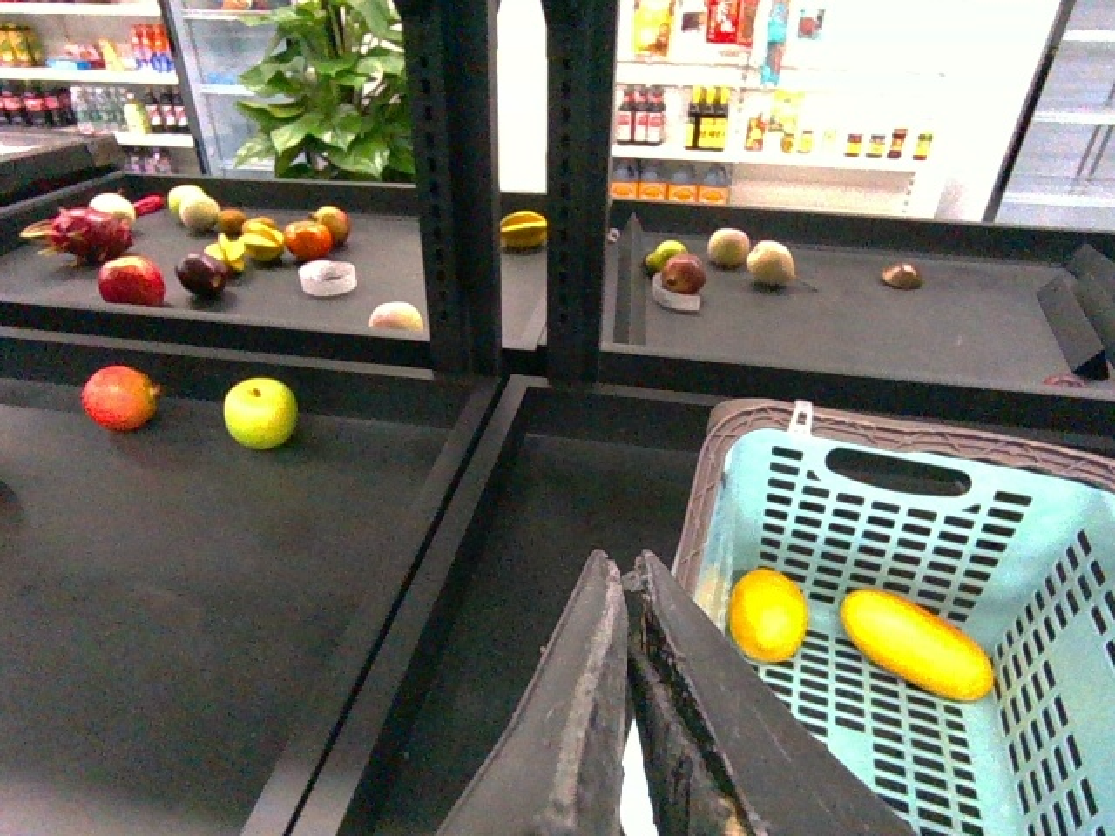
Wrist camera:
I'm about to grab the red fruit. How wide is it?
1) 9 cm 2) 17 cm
1) 9 cm
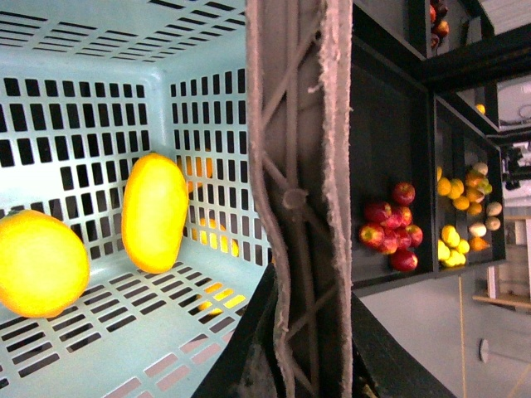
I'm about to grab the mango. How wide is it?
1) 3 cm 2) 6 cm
2) 6 cm
